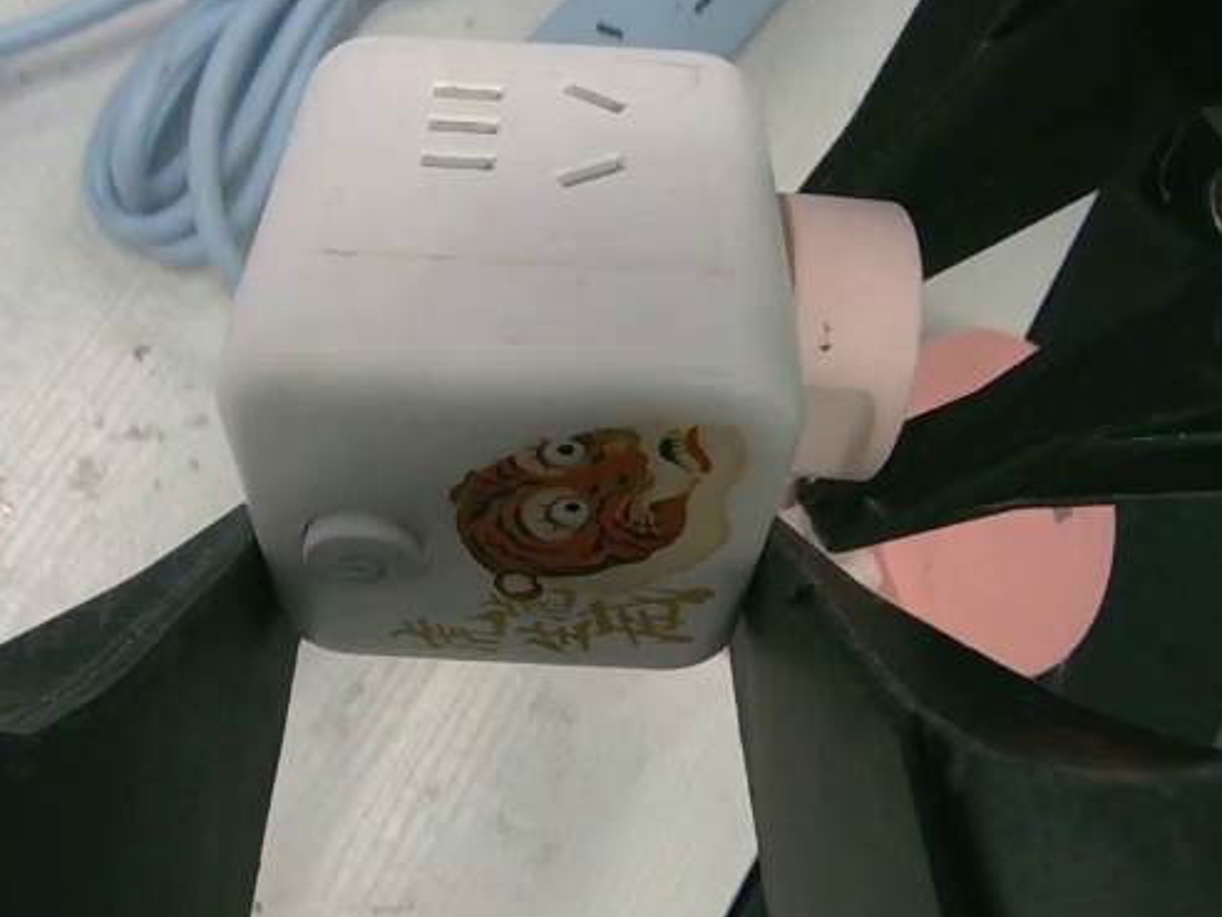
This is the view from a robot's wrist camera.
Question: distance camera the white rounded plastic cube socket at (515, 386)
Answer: 9.7 centimeters

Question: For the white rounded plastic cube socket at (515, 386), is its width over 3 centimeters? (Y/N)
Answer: Y

